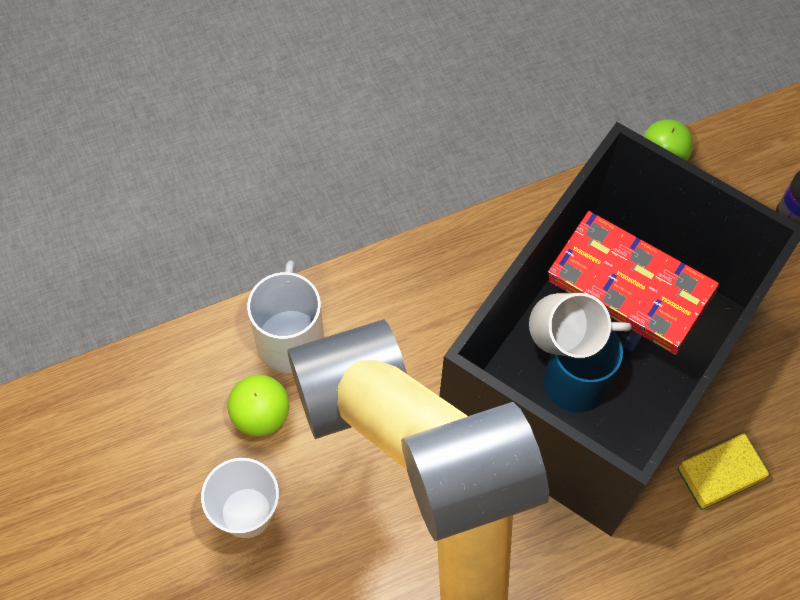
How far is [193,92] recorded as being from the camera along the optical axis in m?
2.78

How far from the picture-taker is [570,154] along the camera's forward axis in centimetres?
272.4

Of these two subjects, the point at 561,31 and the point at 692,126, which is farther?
the point at 561,31

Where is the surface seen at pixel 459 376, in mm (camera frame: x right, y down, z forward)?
(67, 87, 1392)

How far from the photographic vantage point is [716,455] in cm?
152.4

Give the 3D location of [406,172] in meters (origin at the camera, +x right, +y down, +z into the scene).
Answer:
(0.014, -0.280, 2.700)

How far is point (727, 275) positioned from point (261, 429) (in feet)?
2.08

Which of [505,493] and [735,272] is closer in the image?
[505,493]

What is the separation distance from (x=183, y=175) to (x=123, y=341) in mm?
1131

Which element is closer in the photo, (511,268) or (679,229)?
(511,268)

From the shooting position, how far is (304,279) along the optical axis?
1.53 meters

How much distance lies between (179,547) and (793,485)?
0.77 metres

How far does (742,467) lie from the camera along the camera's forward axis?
1.52 meters

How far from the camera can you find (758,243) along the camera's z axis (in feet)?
4.94

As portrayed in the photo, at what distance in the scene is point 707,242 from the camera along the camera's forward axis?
157.2 cm

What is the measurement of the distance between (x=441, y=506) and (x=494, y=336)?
0.73 meters

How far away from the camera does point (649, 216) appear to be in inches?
63.24

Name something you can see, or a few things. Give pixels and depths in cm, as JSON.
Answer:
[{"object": "cup", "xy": [240, 497], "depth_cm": 152.2}]
